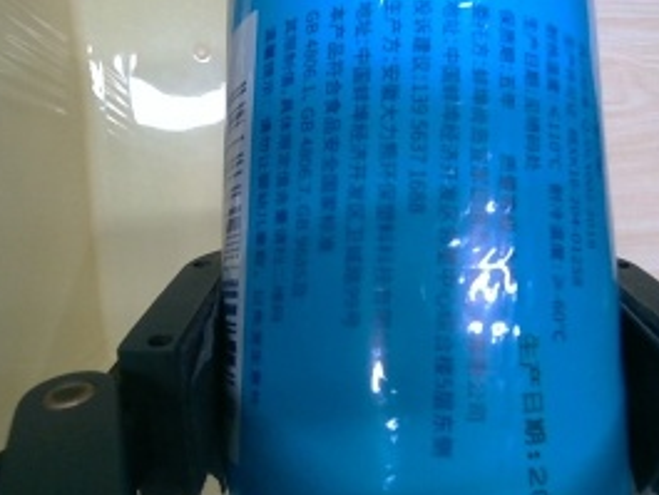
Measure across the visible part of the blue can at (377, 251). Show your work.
Actual span ≈ 5.5 cm
Edge pixels: (222, 251), (612, 251)
Span in pixels = 612 − 222 = 390 px
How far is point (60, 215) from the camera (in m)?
0.273
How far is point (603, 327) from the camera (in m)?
0.071
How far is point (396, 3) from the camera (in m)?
0.067
